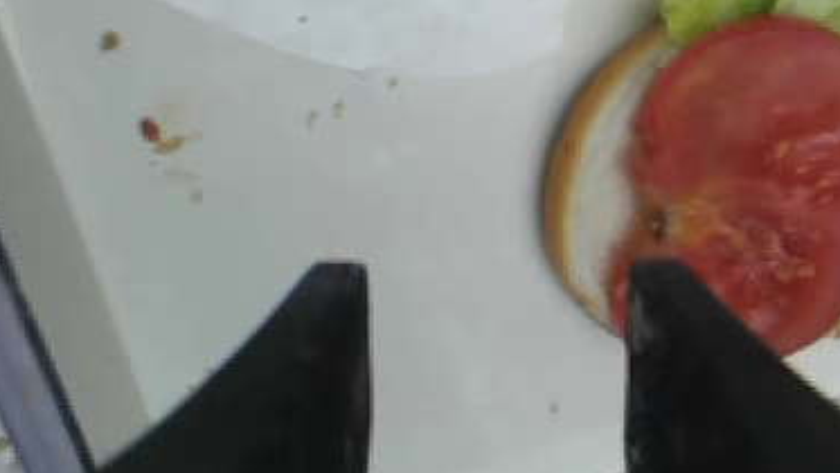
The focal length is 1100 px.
Operator: Looking at the image, does the tomato slice near (769, 129) sit to the right of the end effector? (Y/N)
Robot: Y
